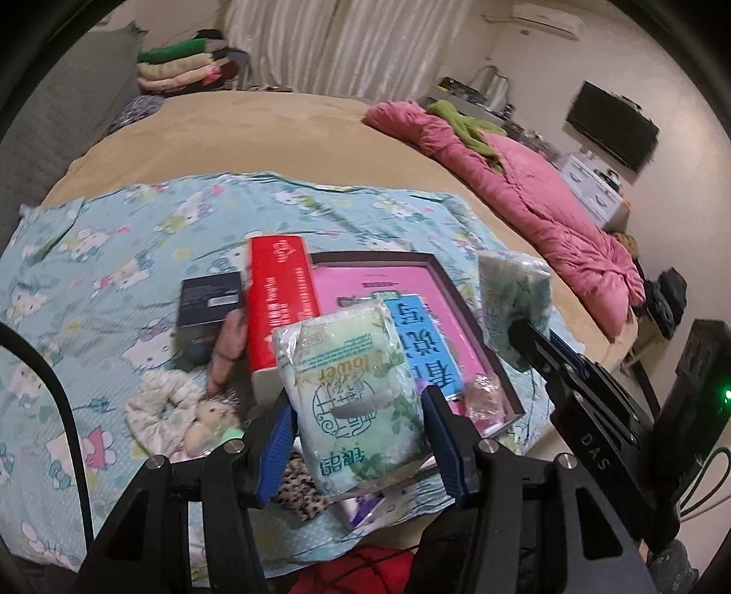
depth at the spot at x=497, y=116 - 2013 millimetres.
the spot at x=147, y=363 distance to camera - 257 millimetres.
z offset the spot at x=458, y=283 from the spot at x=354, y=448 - 381 millimetres.
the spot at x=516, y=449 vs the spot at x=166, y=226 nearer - The spot at x=516, y=449.
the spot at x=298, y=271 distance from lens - 290 millimetres.
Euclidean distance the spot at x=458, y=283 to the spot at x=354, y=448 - 434 millimetres.
